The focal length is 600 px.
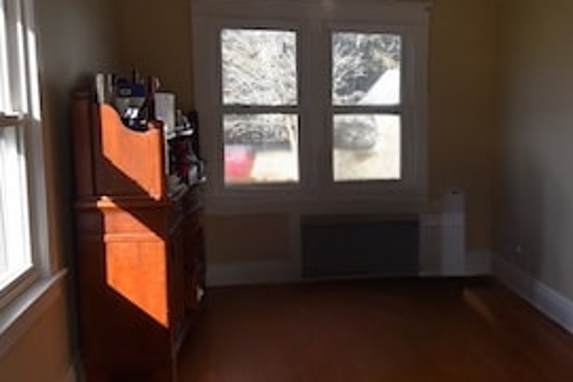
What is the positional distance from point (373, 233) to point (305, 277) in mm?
632

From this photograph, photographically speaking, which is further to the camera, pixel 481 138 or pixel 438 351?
pixel 481 138

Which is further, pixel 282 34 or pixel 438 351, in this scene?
pixel 282 34

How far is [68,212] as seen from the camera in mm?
3072

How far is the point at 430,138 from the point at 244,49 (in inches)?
62.0

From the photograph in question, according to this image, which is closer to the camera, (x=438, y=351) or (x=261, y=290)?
(x=438, y=351)

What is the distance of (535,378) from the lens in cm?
296

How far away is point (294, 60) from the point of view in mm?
4581

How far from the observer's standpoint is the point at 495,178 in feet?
15.3

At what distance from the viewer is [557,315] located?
3709 mm

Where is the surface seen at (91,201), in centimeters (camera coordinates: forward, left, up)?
(298, 87, -5)

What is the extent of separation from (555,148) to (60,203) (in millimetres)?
2891

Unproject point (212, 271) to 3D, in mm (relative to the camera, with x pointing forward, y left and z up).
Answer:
(4761, 524, -615)

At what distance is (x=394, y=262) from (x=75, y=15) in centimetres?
280

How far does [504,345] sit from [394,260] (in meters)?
1.41

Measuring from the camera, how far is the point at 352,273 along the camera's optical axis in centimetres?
471

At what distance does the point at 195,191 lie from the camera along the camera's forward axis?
12.7 ft

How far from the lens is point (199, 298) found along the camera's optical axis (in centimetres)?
403

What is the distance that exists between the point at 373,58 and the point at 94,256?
2.60 meters

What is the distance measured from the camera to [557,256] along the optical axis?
3.73m

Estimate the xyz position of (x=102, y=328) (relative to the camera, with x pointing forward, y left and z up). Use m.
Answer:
(3.08, 0.85, -0.66)
